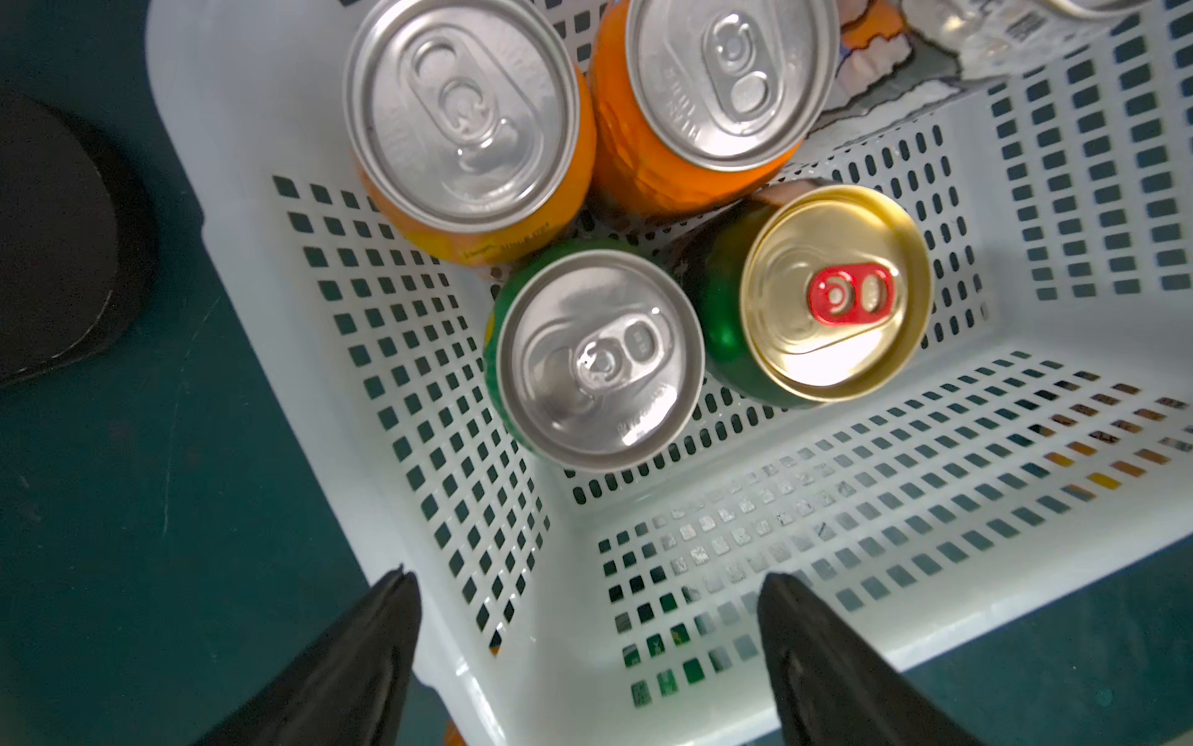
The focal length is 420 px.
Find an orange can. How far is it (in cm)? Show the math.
Pixel: (466, 91)
Edge pixels: (349, 133), (595, 133)
Size in pixels = 595 - 349 = 246 px
Real size ≈ 5.8 cm
Distance from the camera = focal length · real size / size in pixels = 420 · 5.8 / 246 = 9.9 cm
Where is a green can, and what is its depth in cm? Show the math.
Pixel: (594, 345)
Edge pixels: (531, 450), (654, 265)
Size in pixels = √((654 - 531)² + (450 - 265)²) = 222 px
Real size ≈ 5.4 cm
Distance from the camera = focal length · real size / size in pixels = 420 · 5.4 / 222 = 10.2 cm
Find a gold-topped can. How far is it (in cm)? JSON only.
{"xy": [805, 273], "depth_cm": 11.0}
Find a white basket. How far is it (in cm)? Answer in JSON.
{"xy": [938, 514], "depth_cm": 16.6}
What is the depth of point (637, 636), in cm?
17.0
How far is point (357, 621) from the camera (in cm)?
8.0
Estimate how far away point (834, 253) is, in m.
0.110
